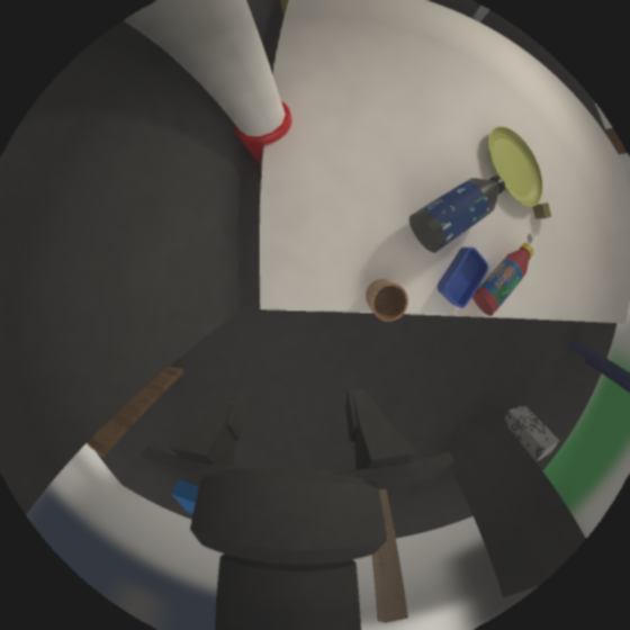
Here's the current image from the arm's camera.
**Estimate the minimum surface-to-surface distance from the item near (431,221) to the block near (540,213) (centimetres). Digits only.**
13.2

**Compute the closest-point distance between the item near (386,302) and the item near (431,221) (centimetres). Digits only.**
7.1

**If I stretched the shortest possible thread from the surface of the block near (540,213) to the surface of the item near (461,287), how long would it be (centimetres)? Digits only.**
21.0

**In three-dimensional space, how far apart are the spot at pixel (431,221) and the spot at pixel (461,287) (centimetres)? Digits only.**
14.1

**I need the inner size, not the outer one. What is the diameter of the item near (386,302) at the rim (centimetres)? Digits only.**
4.5

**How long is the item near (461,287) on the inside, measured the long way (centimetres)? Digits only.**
8.5

